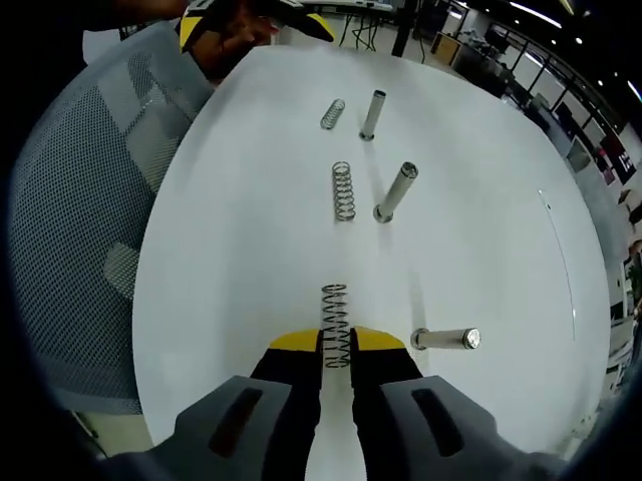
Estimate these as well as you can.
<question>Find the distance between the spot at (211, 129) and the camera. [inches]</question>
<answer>Roughly 7.9 in</answer>
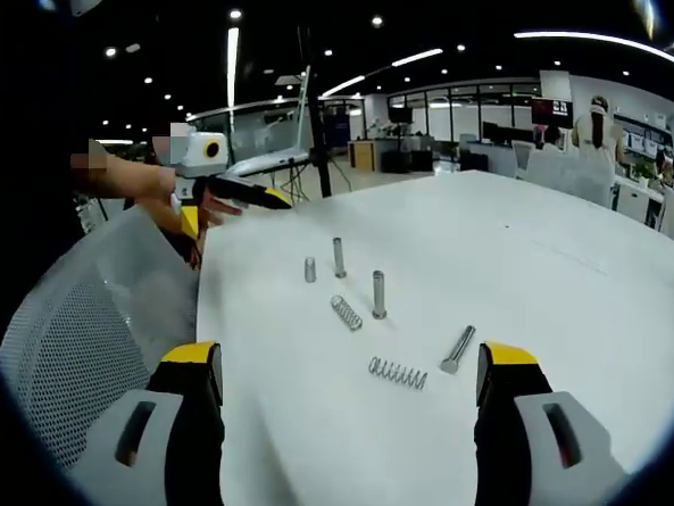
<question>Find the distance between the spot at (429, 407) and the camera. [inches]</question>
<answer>Roughly 5.7 in</answer>
